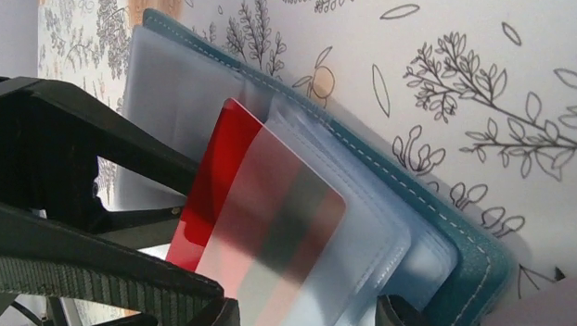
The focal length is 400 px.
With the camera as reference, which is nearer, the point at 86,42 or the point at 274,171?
the point at 274,171

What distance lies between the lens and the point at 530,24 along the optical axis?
2.86 inches

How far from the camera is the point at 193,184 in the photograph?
13.3 cm

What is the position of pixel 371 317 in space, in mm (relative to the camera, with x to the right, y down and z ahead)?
(20, 37, 93)

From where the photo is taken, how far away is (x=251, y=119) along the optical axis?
0.386 feet

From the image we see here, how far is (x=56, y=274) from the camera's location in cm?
8.3

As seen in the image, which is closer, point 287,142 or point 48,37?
point 287,142

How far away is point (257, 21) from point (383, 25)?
5.6cm

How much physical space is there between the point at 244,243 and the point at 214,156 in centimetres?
2.8

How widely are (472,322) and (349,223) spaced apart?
0.111 feet

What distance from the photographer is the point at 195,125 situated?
0.483 ft

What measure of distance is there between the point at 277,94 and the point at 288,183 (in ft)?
0.11

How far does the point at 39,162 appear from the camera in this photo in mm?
139

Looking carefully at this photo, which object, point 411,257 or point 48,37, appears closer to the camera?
point 411,257

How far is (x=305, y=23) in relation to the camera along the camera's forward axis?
0.399 ft

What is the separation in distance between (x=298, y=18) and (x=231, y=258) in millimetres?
78

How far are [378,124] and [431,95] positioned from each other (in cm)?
1.6

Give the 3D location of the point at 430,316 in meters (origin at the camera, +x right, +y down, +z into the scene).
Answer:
(0.032, 0.034, 0.087)

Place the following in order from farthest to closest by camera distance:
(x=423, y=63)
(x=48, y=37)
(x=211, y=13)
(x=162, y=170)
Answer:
(x=48, y=37), (x=211, y=13), (x=162, y=170), (x=423, y=63)

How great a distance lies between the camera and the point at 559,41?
6.9 cm

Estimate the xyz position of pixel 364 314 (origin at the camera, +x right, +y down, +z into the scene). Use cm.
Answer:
(1.8, 3.6, 9.4)

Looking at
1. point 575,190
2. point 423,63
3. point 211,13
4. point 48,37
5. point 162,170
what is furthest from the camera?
point 48,37

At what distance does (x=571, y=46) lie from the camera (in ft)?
0.22
